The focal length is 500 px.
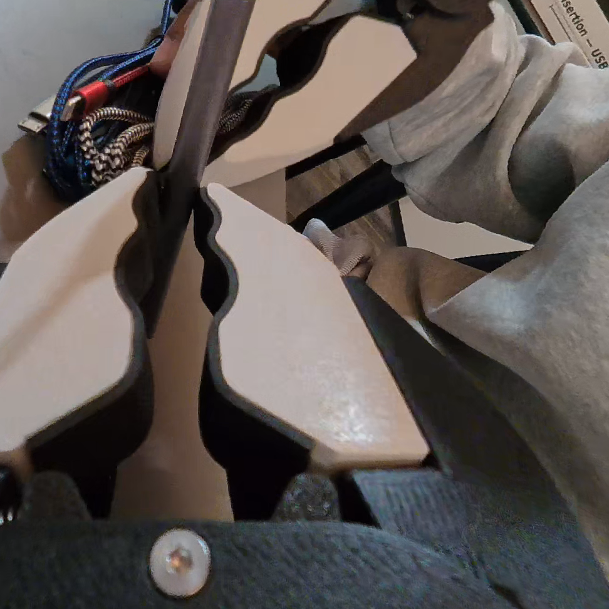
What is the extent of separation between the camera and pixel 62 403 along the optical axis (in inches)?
2.62

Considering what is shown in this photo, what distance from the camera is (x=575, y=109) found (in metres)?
0.415

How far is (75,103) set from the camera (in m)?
0.129

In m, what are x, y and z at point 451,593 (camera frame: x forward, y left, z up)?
(0.057, -0.012, -0.026)

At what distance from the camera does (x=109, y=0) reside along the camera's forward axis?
19.0cm

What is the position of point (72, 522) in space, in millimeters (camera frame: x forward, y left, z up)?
(54, 25, -23)

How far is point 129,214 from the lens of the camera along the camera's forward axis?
0.101 m

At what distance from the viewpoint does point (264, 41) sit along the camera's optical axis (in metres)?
0.147

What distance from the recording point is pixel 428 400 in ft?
0.259

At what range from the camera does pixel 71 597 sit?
0.049 m

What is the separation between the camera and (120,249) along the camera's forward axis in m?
0.092
